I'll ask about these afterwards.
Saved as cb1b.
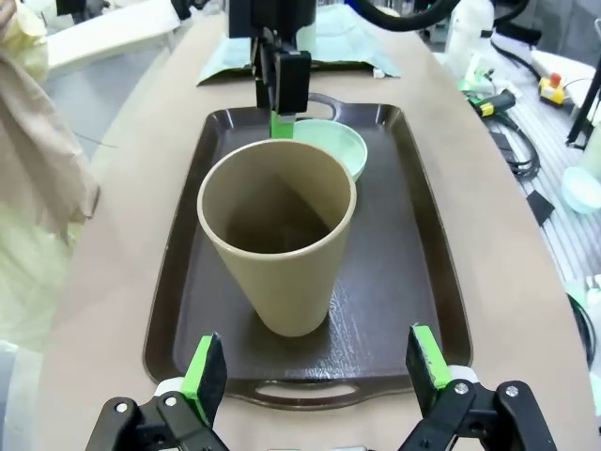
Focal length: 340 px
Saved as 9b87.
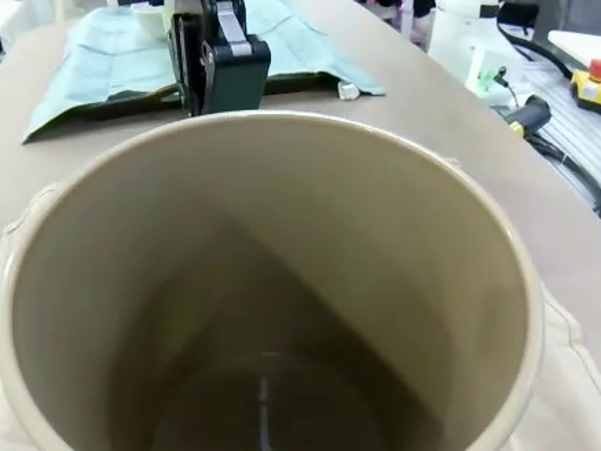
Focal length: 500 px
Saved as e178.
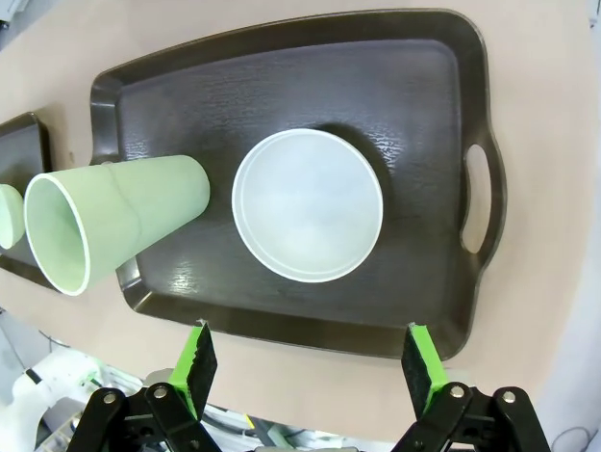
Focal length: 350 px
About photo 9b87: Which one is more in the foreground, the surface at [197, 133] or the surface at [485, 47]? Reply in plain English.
Of the surface at [485, 47] and the surface at [197, 133], the one nearer the lens is the surface at [197, 133].
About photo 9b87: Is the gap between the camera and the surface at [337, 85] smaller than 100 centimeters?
Yes.
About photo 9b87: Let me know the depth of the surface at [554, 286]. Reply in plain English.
From the lens, the surface at [554, 286] is about 31.7 centimeters away.
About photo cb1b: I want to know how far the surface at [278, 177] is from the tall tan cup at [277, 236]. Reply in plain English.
The Euclidean distance from the surface at [278, 177] to the tall tan cup at [277, 236] measures 6.7 centimeters.
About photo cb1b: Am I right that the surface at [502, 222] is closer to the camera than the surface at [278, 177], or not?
No.
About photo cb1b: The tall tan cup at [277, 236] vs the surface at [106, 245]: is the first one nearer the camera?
Yes.
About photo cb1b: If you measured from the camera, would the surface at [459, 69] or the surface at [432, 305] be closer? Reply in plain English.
Out of the surface at [459, 69] and the surface at [432, 305], closest to the camera is the surface at [432, 305].
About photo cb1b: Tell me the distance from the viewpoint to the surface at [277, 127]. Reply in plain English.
The distance from the camera to the surface at [277, 127] is 32.1 centimeters.
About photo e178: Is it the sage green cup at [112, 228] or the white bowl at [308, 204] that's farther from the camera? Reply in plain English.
Of the sage green cup at [112, 228] and the white bowl at [308, 204], the camera is farther from the white bowl.
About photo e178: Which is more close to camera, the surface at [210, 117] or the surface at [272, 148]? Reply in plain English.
Of the surface at [210, 117] and the surface at [272, 148], the camera is closer to the surface at [272, 148].
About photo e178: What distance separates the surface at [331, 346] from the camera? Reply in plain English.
From where the picture was taken, the surface at [331, 346] is about 31.5 centimeters away.
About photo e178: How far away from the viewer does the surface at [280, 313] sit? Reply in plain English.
The surface at [280, 313] appears at a camera distance of 35.3 centimeters.
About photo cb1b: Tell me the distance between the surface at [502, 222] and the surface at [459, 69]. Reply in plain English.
The straight-line distance between the surface at [502, 222] and the surface at [459, 69] is 65.7 centimeters.
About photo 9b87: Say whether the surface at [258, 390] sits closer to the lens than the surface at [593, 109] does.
Yes.
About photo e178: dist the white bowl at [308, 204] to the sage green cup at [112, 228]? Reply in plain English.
From the white bowl at [308, 204] to the sage green cup at [112, 228] it is 15.9 centimeters.
